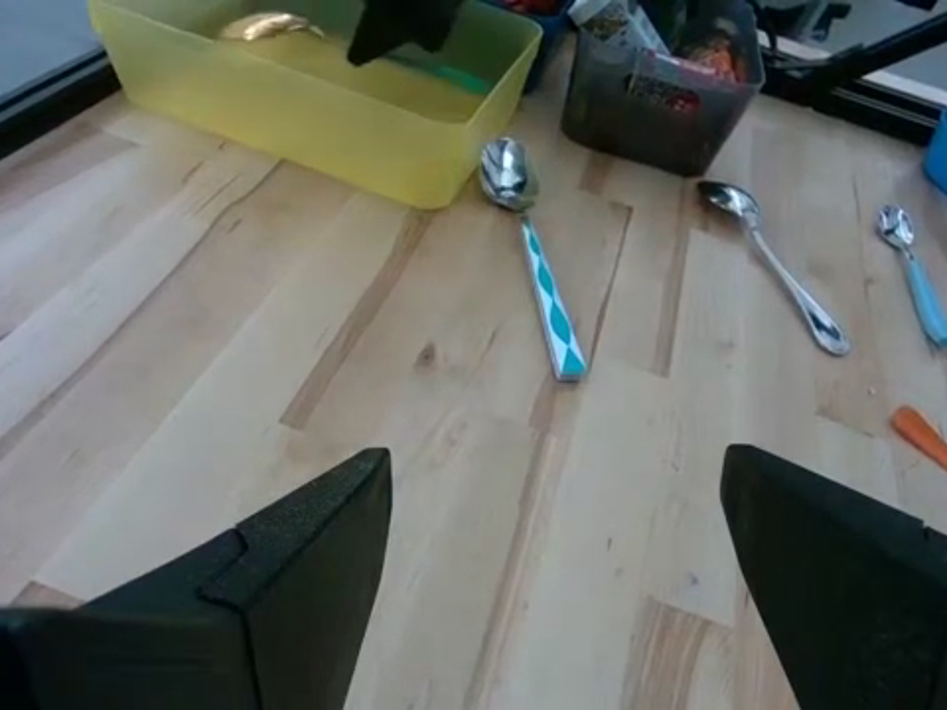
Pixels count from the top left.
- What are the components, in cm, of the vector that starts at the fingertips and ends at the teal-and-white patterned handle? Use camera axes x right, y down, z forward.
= 2.2, -3.3, 23.9
